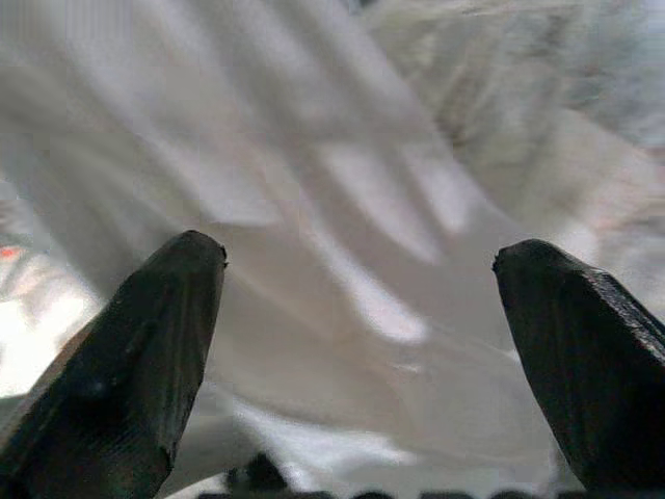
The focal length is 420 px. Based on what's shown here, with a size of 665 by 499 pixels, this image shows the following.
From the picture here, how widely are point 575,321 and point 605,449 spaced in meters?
0.020

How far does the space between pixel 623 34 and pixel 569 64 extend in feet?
0.464

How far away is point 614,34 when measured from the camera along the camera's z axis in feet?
3.331

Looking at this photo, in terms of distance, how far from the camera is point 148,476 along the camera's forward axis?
67 mm

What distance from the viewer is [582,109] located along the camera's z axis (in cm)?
95.1

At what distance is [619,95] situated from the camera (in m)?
0.944

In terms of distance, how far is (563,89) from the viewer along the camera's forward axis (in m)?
0.984

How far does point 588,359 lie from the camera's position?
0.068 meters

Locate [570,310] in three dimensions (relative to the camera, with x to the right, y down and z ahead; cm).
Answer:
(4.1, 1.1, 7.3)

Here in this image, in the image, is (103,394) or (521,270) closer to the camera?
(103,394)

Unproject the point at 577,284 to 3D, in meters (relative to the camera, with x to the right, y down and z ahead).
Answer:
(0.042, 0.007, 0.073)

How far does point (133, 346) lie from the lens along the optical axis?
0.061m

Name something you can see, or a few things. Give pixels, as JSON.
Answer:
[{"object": "white fabric", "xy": [343, 208]}]

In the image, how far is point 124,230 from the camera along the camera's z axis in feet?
0.321

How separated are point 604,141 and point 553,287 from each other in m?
1.030

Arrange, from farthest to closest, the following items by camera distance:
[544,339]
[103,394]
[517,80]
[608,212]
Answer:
[517,80] → [608,212] → [544,339] → [103,394]

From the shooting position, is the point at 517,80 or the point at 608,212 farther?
the point at 517,80

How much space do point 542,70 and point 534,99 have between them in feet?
0.319
